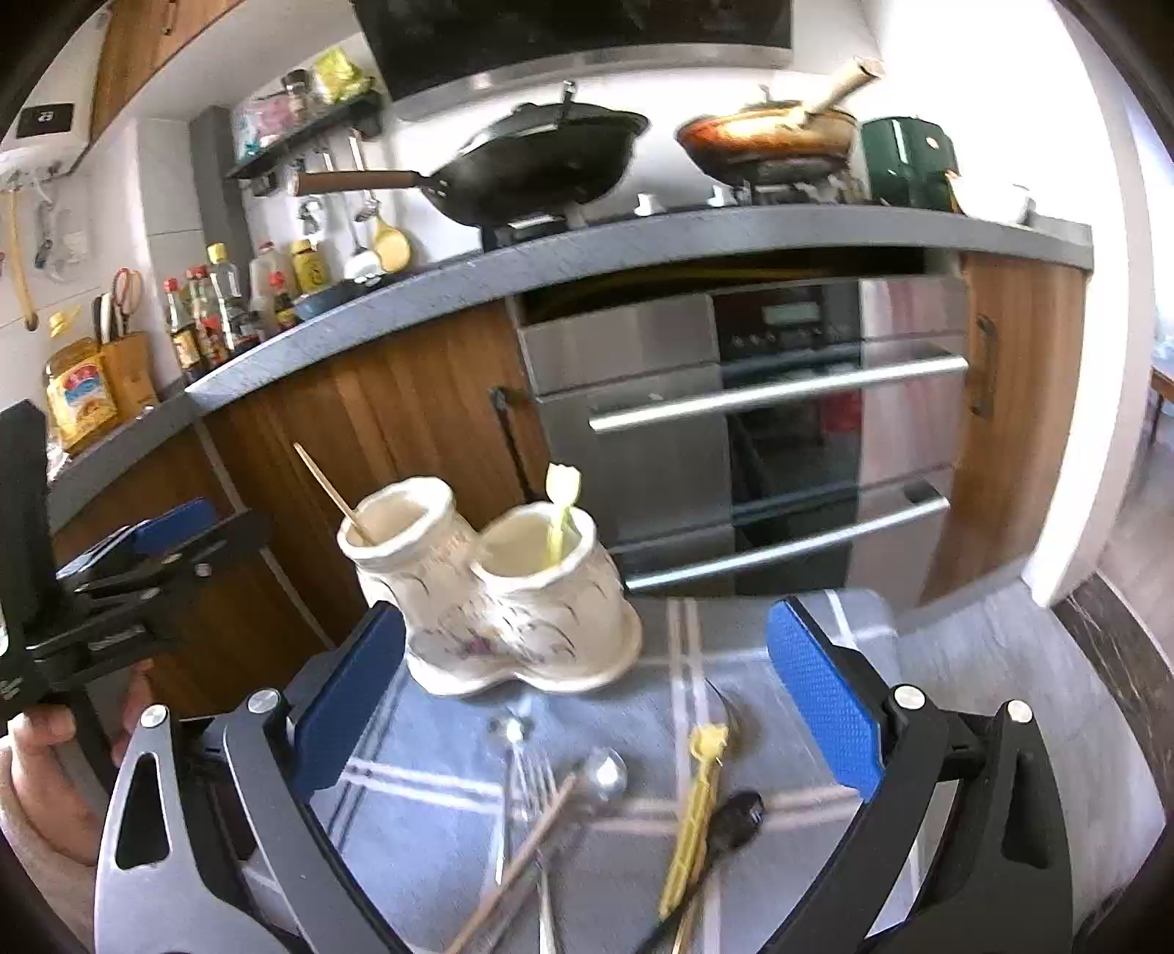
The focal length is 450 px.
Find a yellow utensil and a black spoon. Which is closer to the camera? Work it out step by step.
Yellow utensil: at (564, 481), depth ≈ 29.3 cm
Black spoon: at (735, 823), depth ≈ 18.5 cm
Depths: 18.5 < 29.3
Answer: black spoon
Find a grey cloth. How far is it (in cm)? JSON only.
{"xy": [409, 816], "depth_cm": 22.7}
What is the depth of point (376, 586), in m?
0.26
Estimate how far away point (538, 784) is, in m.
0.24
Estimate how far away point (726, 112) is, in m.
0.47
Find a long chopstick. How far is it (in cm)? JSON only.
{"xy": [548, 820], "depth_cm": 21.5}
